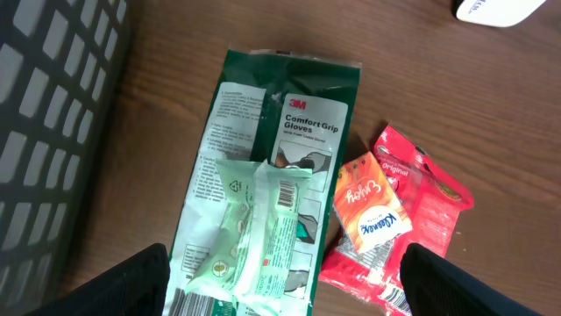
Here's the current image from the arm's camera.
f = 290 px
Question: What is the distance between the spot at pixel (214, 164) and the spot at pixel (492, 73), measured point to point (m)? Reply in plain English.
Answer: They're about 0.349 m apart.

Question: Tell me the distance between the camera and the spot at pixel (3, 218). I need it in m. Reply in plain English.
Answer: Estimated at 0.160 m.

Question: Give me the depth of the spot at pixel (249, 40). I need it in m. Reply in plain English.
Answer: Looks like 0.309 m.

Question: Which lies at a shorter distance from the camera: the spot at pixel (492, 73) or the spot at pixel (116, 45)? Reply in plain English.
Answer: The spot at pixel (116, 45), it seems.

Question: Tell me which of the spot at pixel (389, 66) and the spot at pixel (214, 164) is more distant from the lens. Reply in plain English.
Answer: The spot at pixel (389, 66) lies farther out.

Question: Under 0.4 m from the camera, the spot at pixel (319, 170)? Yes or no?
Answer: yes

